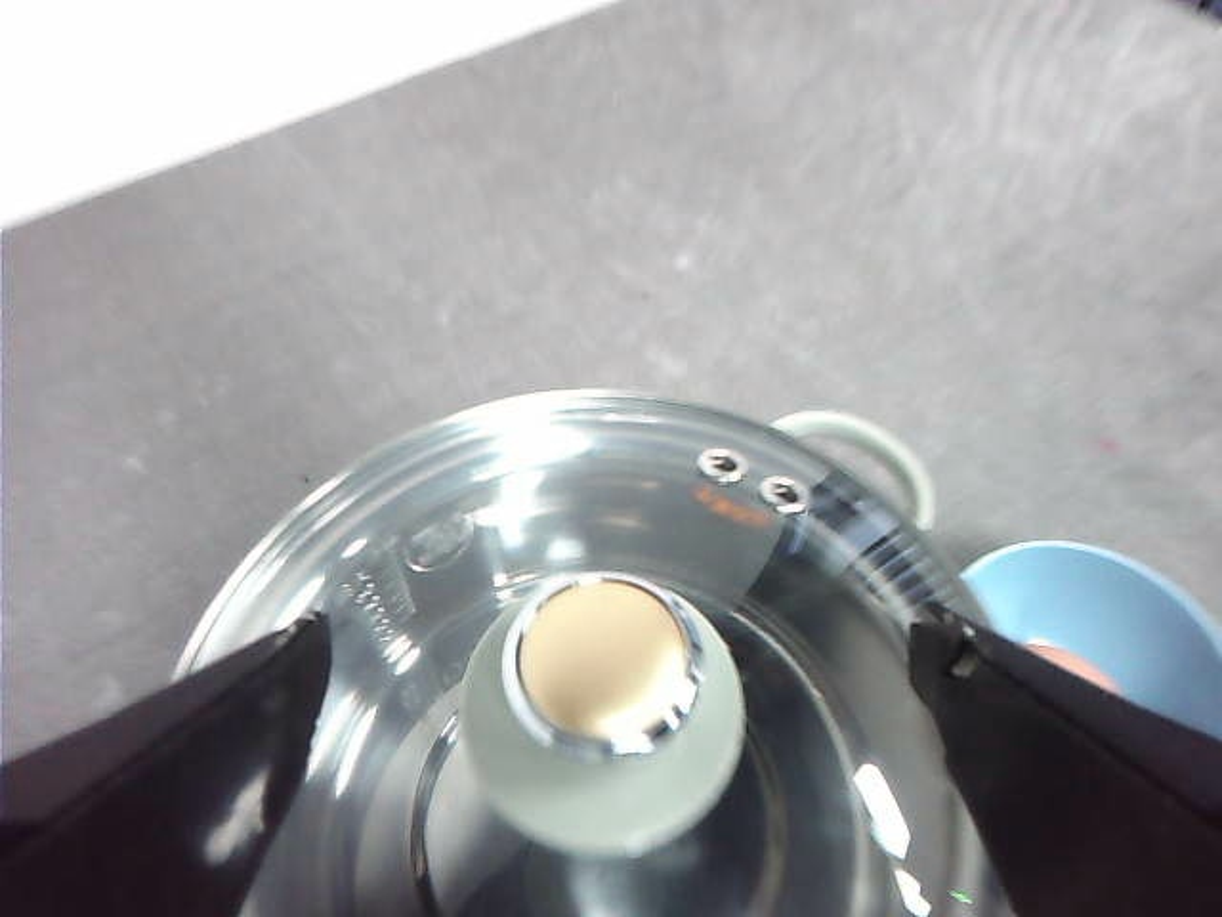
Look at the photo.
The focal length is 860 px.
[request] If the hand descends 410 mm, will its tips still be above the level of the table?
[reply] No
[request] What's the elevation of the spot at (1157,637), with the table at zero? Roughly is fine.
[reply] 36 mm
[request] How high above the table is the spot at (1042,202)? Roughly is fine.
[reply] 0 mm
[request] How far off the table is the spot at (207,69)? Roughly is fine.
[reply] 50 mm
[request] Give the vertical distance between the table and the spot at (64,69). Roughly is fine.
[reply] 80 mm
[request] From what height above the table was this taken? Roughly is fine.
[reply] 378 mm
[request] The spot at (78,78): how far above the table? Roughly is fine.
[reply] 71 mm
